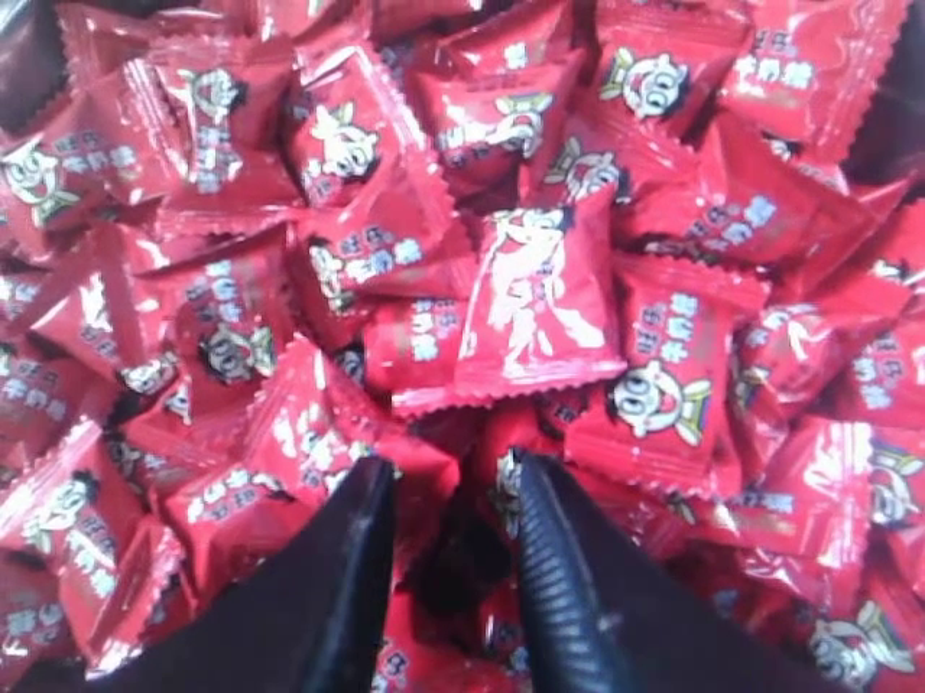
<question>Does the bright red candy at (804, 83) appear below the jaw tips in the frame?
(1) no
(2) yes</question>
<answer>1</answer>
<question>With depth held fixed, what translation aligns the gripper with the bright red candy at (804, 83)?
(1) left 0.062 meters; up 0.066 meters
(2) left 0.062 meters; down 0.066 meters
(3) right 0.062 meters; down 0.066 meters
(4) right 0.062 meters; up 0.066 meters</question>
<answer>4</answer>
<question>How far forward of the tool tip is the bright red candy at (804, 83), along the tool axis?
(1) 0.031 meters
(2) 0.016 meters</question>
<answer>1</answer>
